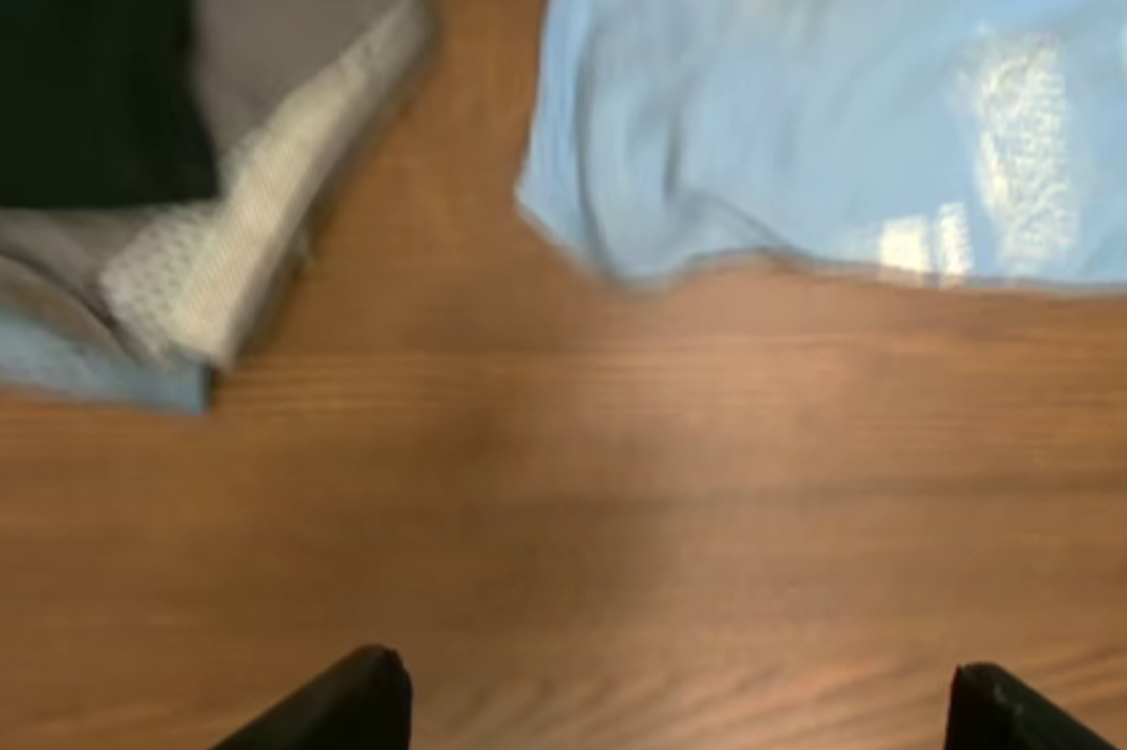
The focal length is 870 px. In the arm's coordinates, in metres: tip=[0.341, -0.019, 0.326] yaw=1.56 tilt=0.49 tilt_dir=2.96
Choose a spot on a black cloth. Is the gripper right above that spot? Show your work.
Black cloth: pixel (6, 6)
Where the gripper would land: (620, 468)
Error right in the picture ~ -0.217 m
Error up in the picture ~ 0.167 m
Picture right, in the arm's axes = (cos(yaw), sin(yaw)) = (cos(1.56), sin(1.56)) = (0.011, 1.000)
Picture up, in the arm's axes = (-sin(yaw), cos(yaw)) = (-1.000, 0.011)
Move = error right * picture right + error up * picture up = -0.217 * (0.011, 1.000) + 0.167 * (-1.000, 0.011) = (-0.169, -0.215) m
Target = tip + move = (0.341, -0.019) + (-0.169, -0.215) = (0.172, -0.234) m
Length of the move = sqrt((-0.169)**2 + (-0.215)**2) = 0.273 m
Lined up (within 0.02 m)? 0.273 >= 0.02, so no
